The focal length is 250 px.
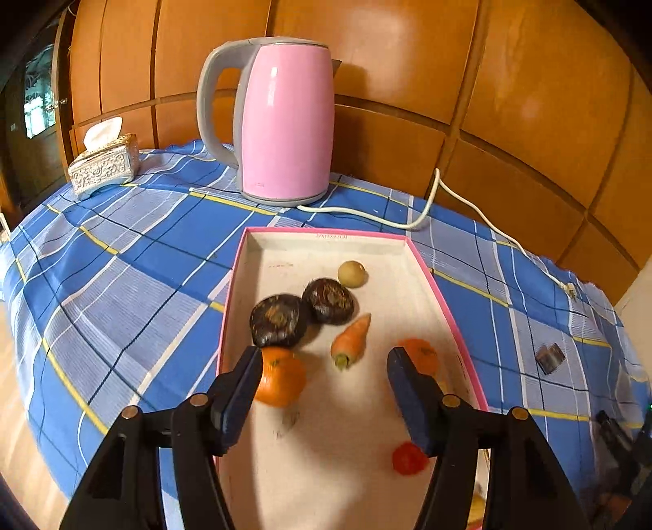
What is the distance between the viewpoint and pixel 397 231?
342 millimetres

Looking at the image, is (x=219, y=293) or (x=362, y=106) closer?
(x=219, y=293)

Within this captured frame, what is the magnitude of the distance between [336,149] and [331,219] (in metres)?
0.21

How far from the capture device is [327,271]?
0.26 metres

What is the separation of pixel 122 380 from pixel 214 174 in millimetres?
392

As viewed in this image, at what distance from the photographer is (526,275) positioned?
1.095ft

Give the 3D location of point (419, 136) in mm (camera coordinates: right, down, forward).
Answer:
(177, -273, 382)

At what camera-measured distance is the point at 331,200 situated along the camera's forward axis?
0.38m

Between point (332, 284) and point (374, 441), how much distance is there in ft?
0.44

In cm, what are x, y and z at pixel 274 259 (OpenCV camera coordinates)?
(-5.3, -2.6, 26.4)

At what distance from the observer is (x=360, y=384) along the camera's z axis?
181 mm

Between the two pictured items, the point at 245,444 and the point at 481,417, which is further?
the point at 245,444

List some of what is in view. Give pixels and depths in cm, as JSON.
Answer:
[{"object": "tray", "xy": [439, 301], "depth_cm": 22.1}]

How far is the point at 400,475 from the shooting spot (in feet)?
0.43

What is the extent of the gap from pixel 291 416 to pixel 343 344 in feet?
0.21

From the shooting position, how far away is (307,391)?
172mm

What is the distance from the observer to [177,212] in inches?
12.44

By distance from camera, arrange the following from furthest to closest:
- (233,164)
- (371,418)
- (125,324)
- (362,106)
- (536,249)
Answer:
1. (536,249)
2. (362,106)
3. (233,164)
4. (125,324)
5. (371,418)
